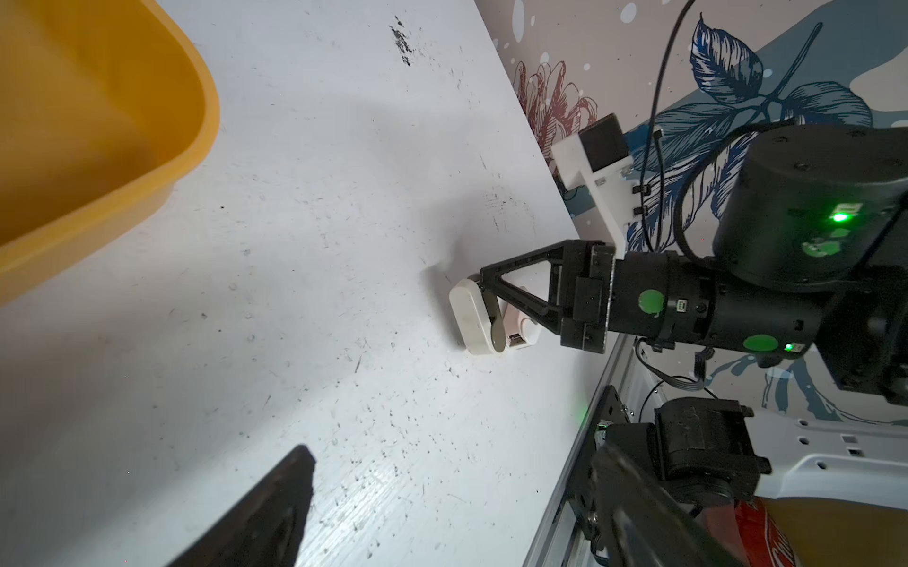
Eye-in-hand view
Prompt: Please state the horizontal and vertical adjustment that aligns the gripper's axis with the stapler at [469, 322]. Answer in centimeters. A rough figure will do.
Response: 2 cm right, 7 cm down

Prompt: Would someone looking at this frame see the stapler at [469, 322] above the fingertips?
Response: Yes

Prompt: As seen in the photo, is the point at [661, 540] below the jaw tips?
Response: Yes

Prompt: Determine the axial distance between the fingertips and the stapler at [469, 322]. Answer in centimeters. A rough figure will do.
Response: Roughly 17 cm

